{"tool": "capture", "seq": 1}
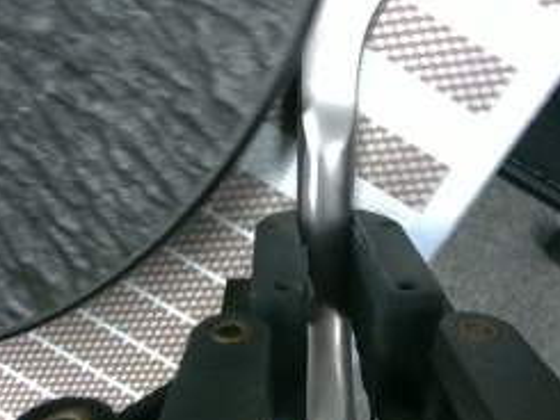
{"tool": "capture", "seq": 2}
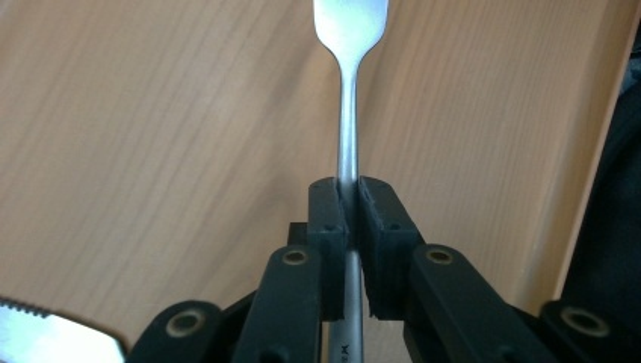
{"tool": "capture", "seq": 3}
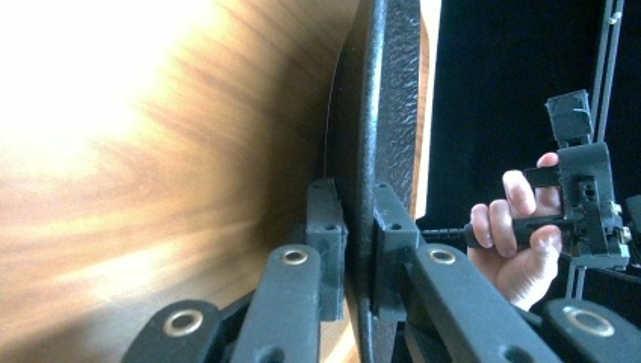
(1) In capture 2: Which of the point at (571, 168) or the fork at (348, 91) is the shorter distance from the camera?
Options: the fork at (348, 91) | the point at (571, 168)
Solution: the fork at (348, 91)
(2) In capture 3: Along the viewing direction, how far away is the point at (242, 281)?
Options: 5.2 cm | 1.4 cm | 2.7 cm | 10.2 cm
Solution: 10.2 cm
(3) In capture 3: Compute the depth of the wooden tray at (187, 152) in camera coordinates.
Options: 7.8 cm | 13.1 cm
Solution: 7.8 cm
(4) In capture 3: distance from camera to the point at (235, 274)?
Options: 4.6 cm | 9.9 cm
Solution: 9.9 cm
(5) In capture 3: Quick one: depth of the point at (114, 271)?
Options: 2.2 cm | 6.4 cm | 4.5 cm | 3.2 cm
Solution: 6.4 cm
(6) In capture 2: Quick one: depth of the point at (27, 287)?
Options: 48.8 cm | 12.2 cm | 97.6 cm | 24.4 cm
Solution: 12.2 cm
